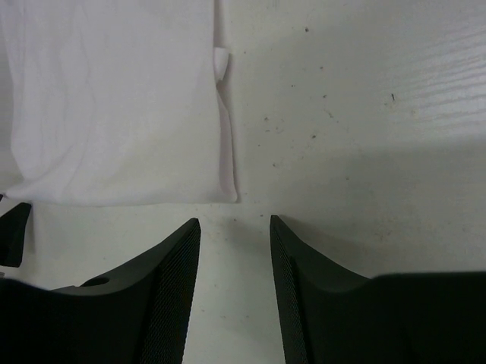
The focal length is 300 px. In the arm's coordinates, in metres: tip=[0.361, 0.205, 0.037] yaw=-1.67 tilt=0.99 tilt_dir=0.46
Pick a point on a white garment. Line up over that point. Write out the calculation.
White garment: at (122, 120)
Spot straight below the gripper: (252, 218)
Gap right in the picture ~ -0.119 m
Gap up in the picture ~ 0.063 m
Picture right, in the arm's axes = (cos(yaw), sin(yaw)) = (cos(-1.67), sin(-1.67)) = (-0.099, -0.995)
Picture up, in the arm's axes = (-sin(yaw), cos(yaw)) = (0.995, -0.099)
Move = gap right * picture right + gap up * picture up = -0.119 * (-0.099, -0.995) + 0.063 * (0.995, -0.099) = (0.074, 0.112) m
Target = tip + move = (0.361, 0.205) + (0.074, 0.112) = (0.435, 0.317) m
Length of the move = sqrt(0.074**2 + 0.112**2) = 0.134 m
Lined up before moving (within 0.02 m)? 0.134 >= 0.02, so no
